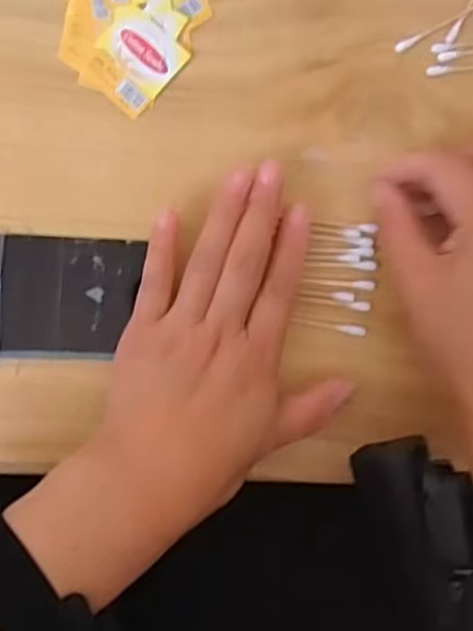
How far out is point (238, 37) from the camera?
0.311 m

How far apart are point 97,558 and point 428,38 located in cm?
28.0

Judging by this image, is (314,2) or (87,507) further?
(314,2)

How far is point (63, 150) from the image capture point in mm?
318

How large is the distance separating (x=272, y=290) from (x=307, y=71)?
11.1cm

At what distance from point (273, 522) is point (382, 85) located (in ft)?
0.750

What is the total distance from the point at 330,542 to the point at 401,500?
0.231 ft

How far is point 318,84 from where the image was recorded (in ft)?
1.042

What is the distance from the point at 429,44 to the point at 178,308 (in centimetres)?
18.3

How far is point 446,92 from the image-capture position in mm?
322

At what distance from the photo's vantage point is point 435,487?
27.4 cm

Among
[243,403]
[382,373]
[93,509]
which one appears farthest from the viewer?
[382,373]

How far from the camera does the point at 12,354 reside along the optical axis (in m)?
0.329

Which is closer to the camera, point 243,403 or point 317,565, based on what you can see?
point 243,403

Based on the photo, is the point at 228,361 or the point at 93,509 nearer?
the point at 93,509

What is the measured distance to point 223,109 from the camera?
31.4 cm

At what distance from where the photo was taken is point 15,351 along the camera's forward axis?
32.9cm

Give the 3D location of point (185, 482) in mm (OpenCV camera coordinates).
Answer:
(-21, 68, 282)

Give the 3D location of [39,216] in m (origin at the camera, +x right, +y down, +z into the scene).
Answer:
(-0.098, -0.049, 0.321)

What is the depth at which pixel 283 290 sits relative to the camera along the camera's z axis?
31.4cm

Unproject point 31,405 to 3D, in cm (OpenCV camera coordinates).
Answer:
(-10.2, 4.3, 33.3)

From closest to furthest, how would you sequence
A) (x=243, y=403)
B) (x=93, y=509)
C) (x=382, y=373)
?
(x=93, y=509) → (x=243, y=403) → (x=382, y=373)

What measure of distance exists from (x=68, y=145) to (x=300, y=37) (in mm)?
128
